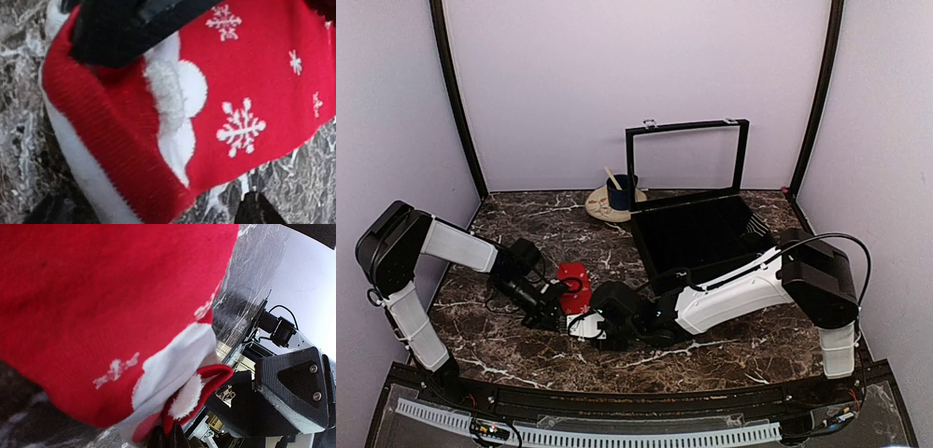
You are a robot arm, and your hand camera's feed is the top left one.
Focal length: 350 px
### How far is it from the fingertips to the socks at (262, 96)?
0.084 metres from the fingertips.

